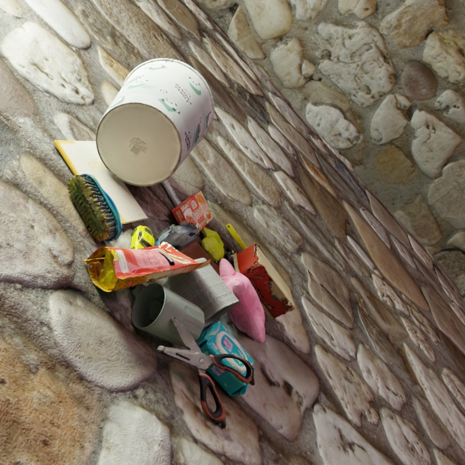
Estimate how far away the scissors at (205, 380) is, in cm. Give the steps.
Edge pixels: (170, 320), (254, 370)
Physical size across the view ≈ 16.7 cm
Size in pixels = √((254 - 170)² + (370 - 320)²) = 98 px
Focal length ≈ 590 px
Distance from the camera = focal length × physical size / size in pixels = 590 × 16.7 / 98 = 100.5 cm
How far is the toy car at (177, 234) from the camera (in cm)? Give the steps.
Edge pixels: (156, 238), (198, 234)
Physical size across the view ≈ 9.1 cm
Size in pixels = √((198 - 156)² + (238 - 234)²) = 42 px
Distance from the camera = focal length × physical size / size in pixels = 590 × 9.1 / 42 = 127.8 cm
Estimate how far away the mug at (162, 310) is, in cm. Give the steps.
Edge pixels: (135, 298), (199, 335)
Physical size across the view ≈ 13.2 cm
Size in pixels = √((199 - 135)² + (335 - 298)²) = 74 px
Distance from the camera = focal length × physical size / size in pixels = 590 × 13.2 / 74 = 105.2 cm
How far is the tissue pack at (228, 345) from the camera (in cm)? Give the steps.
Edge pixels: (201, 332), (248, 387)
Physical size across the view ≈ 13.6 cm
Size in pixels = √((248 - 201)² + (387 - 332)²) = 72 px
Distance from the camera = focal length × physical size / size in pixels = 590 × 13.6 / 72 = 111.4 cm
